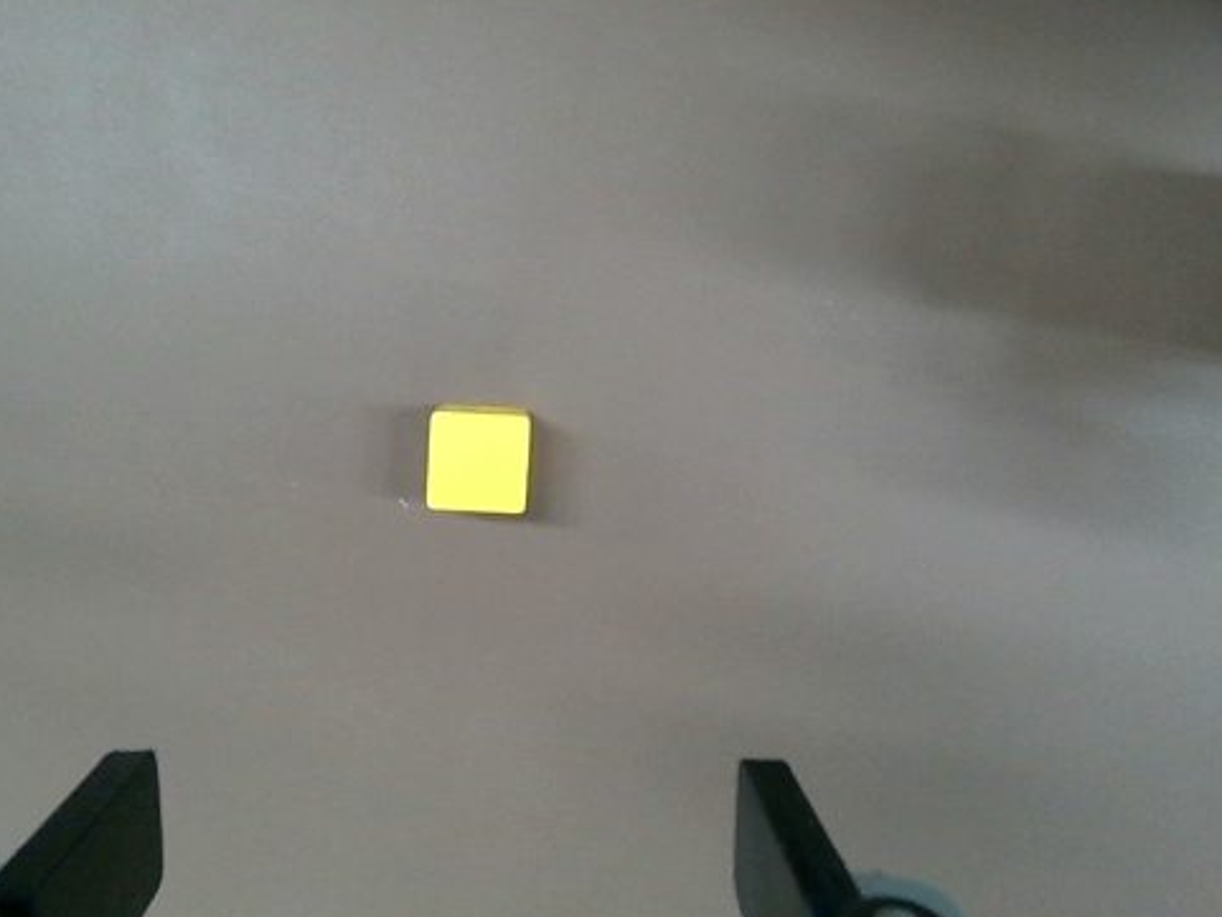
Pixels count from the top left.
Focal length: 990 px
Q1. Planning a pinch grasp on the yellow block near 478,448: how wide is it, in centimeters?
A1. Approximately 5.1 cm

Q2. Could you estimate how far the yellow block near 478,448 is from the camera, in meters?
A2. Approximately 0.491 m

